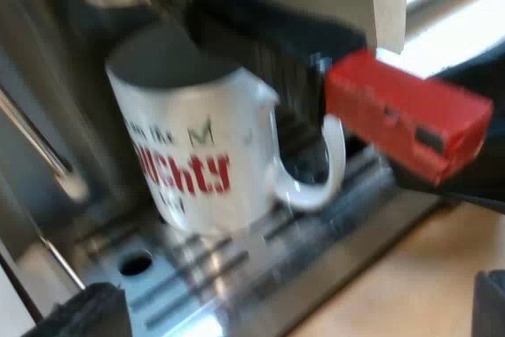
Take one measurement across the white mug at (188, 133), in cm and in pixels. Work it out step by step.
Actual span ≈ 12.8 cm
Opposite edges: (113, 90), (317, 208)
Span in the image = sqrt((317 - 113)^2 + (208 - 90)^2) = 236 px
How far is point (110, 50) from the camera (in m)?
0.296
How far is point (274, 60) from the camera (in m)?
0.173
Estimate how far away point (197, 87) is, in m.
0.255
